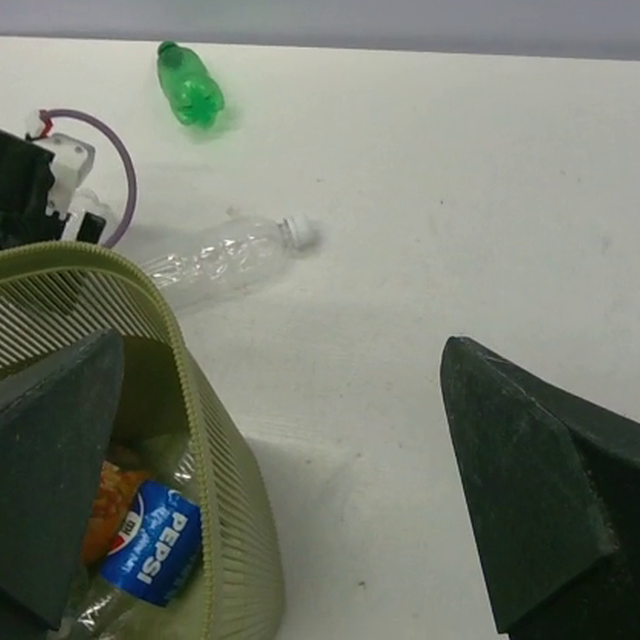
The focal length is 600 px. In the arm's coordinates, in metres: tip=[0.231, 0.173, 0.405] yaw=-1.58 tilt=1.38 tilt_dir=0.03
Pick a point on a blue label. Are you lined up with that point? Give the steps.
Blue label: at (151, 556)
Going straight down, the gripper lands at: (375, 527)
Offset right in the picture ≈ -0.165 m
Offset up in the picture ≈ -0.026 m
Picture right, in the arm's axes = (cos(yaw), sin(yaw)) = (cos(-1.58), sin(-1.58)) = (-0.009, -1.000)
Picture up, in the arm's axes = (-sin(yaw), cos(yaw)) = (1.000, -0.009)
Move = offset right × picture right + offset up × picture up = -0.165 × (-0.009, -1.000) + (-0.026) × (1.000, -0.009) = (-0.025, 0.165) m
New position = tip + move = (0.231, 0.173) + (-0.025, 0.165) = (0.206, 0.338) m
Length of the move = √((-0.025)² + 0.165²) = 0.167 m
Lined up (within 0.02 m)? 0.167 ≥ 0.02, so no
